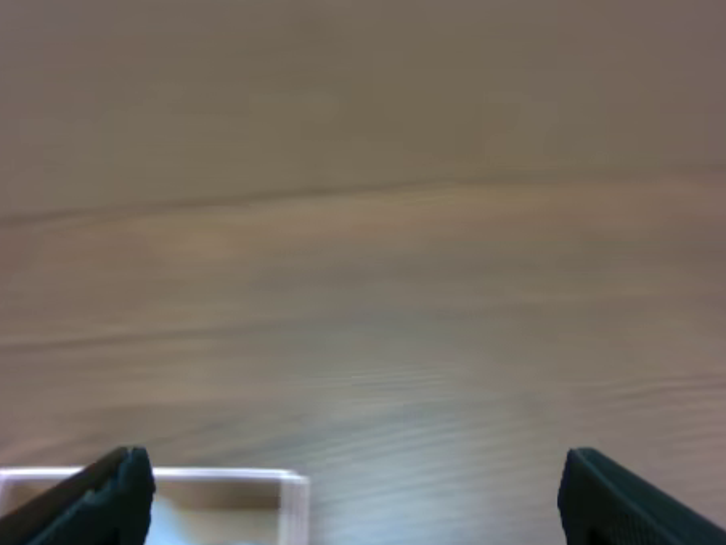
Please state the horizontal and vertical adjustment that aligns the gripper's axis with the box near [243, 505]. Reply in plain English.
Needs 7.8 cm to the left and 23.6 cm down to point at the box near [243, 505].
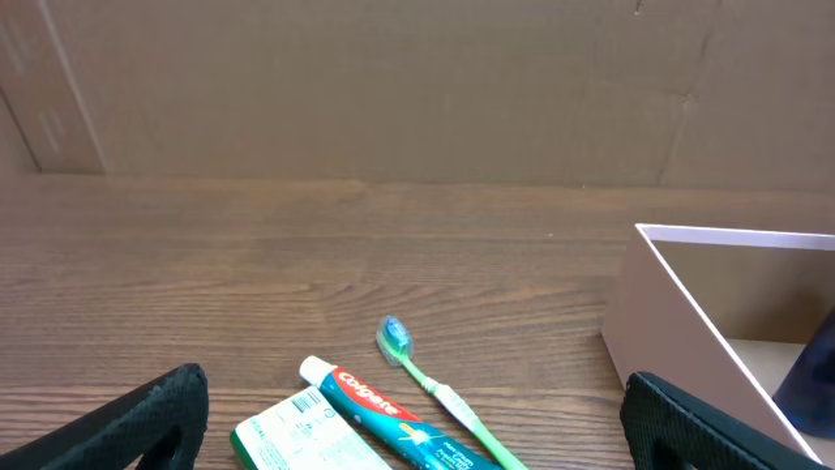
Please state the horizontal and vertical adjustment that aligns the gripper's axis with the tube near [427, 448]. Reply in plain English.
Needs 0.6 cm to the right and 14.8 cm down to point at the tube near [427, 448].
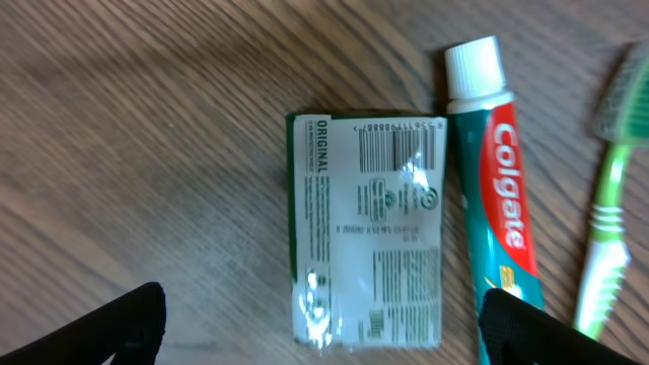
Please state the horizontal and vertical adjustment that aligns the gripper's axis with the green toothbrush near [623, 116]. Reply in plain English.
Needs 10.7 cm to the right and 4.3 cm up to point at the green toothbrush near [623, 116].
